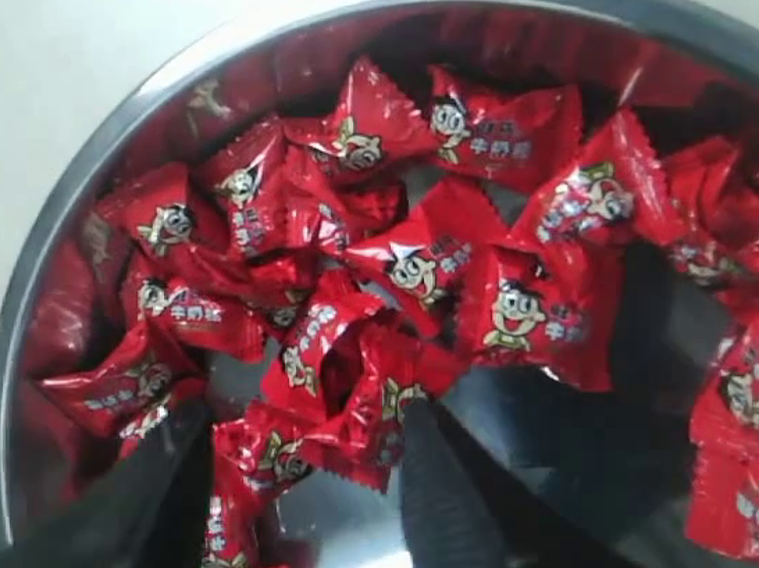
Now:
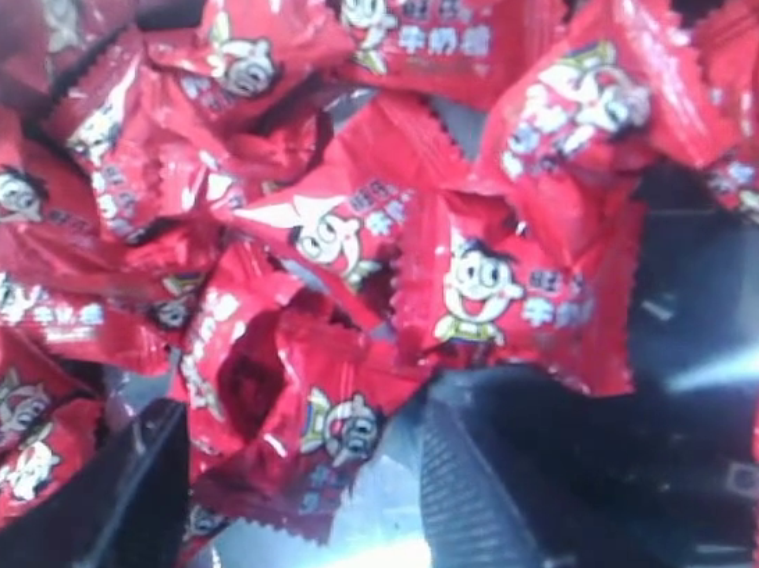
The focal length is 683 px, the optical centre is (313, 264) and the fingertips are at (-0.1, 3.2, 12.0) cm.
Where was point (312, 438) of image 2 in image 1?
[388, 411]
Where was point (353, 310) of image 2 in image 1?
[420, 323]
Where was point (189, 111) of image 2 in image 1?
[318, 177]
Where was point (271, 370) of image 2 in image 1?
[352, 363]
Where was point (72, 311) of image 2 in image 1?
[201, 310]
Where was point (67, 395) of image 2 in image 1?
[183, 373]
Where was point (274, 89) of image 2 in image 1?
[376, 167]
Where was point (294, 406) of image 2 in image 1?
[374, 388]
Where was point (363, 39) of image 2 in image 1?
[445, 142]
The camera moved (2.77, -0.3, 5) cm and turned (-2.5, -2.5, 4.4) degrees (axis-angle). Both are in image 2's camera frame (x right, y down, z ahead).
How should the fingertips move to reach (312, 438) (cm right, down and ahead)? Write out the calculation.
Match in image 1: (388, 411)
Lens distortion: small
Corrected for the turn = (388, 411) rotated by (2.5, 2.5, -4.4) degrees = (427, 374)
Parallax in x = 427 − 312 = 115 px
Pixels from centre = 427 − 313 = 114 px
Depth = (focal length × move right − pixels from centre × move ahead) ÷ parallax = (683 × 2.77 − 114 × 5) ÷ 115 = (1891.91 − 570) ÷ 115 = 1321.91 ÷ 115 = 11.5 cm
Right of the camera = (x − centre x) × depth ÷ focal length = (312 − 313) × 11.5 ÷ 683 = 0.0 cm
Down from the camera = (y − centre y) × depth ÷ focal length = (438 − 264) × 11.5 ÷ 683 = 2.9 cm
Offset = (right, down, depth) − fingertips = (0.0, 2.9, 11.5) − (-0.1, 3.2, 12.0) = (0.1, -0.3, -0.5) cm
Is that point where the fingertips would close? yes
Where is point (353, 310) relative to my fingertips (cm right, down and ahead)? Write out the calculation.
Match in image 1: (420, 323)
Lens distortion: small
Corrected for the turn = (420, 323) rotated by (2.5, 2.5, -4.4) degrees = (454, 284)
Parallax in x = 454 − 353 = 101 px
Pixels from centre = 454 − 313 = 141 px
Depth = (focal length × move right − pixels from centre × move ahead) ÷ parallax = (683 × 2.77 − 141 × 5) ÷ 101 = (1891.91 − 705) ÷ 101 = 1186.91 ÷ 101 = 11.8 cm
Right of the camera = (x − centre x) × depth ÷ focal length = (353 − 313) × 11.8 ÷ 683 = 0.7 cm
Down from the camera = (y − centre y) × depth ÷ focal length = (310 − 264) × 11.8 ÷ 683 = 0.8 cm
Offset = (right, down, depth) − fingertips = (0.7, 0.8, 11.8) − (-0.1, 3.2, 12.0) = (0.8, -2.4, -0.2) cm
Is that point where the fingertips would close? no
